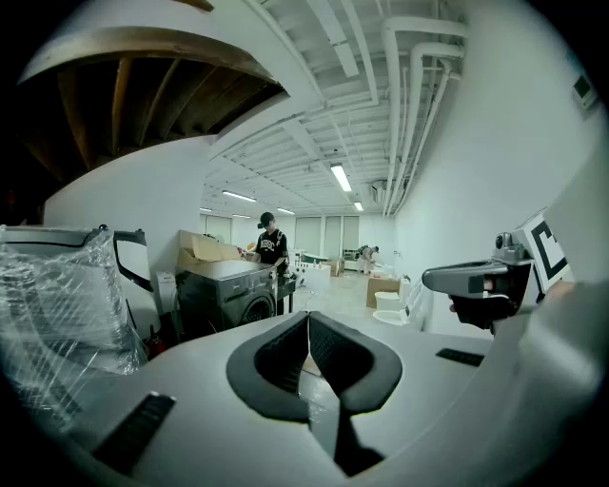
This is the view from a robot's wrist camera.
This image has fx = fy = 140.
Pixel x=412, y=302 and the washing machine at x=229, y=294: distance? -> roughly 200cm
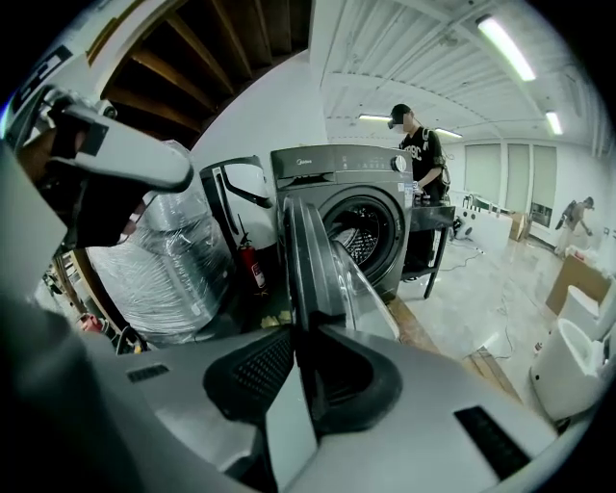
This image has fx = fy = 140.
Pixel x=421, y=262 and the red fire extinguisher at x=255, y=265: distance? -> roughly 130cm
